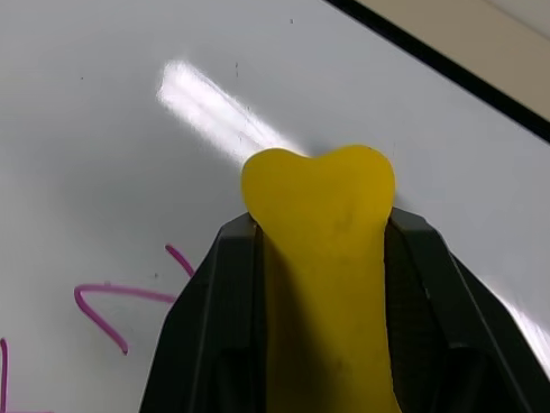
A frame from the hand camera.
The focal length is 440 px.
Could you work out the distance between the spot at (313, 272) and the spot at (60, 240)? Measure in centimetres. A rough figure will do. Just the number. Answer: 9
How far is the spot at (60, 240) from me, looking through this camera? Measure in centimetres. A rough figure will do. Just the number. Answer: 14
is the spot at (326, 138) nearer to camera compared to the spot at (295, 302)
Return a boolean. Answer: False
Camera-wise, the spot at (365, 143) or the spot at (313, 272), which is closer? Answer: spot at (313, 272)
